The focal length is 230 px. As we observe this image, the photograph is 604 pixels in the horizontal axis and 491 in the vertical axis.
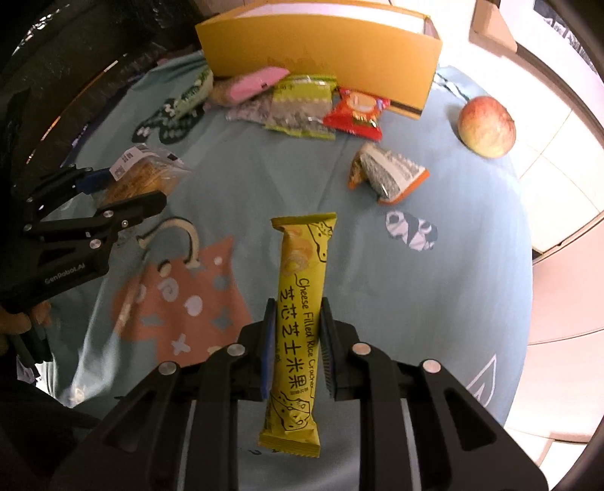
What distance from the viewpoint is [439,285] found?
0.163 m

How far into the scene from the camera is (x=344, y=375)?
0.065 m

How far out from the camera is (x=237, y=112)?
0.250 metres

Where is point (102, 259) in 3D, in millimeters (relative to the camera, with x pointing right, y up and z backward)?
(-107, -7, -92)

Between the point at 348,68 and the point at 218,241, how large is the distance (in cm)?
24.5

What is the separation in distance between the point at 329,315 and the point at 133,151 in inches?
7.28

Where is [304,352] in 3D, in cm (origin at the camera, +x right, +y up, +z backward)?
(0.2, -4.8, -9.9)

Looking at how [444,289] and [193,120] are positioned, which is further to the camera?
[193,120]

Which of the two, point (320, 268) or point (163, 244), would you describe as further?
point (163, 244)

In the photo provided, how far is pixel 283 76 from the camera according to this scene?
0.755ft

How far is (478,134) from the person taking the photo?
181mm

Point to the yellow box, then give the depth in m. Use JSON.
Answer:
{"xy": [321, 49], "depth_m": 0.198}

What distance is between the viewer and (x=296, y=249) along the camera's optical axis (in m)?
0.111

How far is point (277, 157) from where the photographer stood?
0.224 m

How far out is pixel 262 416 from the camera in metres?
0.135

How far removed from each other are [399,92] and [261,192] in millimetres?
206

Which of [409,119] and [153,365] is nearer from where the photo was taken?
[153,365]

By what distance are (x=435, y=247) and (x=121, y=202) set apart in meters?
0.240
